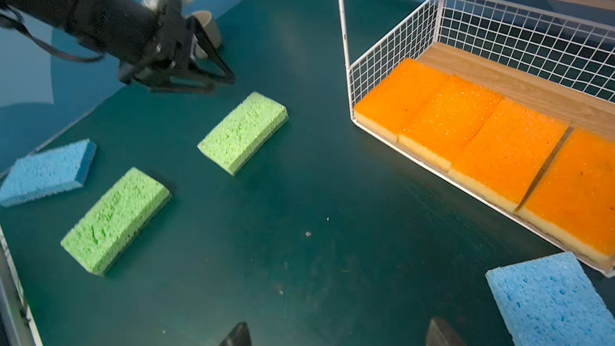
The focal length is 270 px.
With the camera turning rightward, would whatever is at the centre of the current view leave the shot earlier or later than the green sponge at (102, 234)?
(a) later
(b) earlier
a
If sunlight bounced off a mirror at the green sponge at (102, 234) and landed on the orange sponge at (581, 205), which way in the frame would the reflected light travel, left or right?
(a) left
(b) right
b
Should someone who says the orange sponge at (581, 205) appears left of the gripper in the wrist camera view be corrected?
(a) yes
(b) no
a
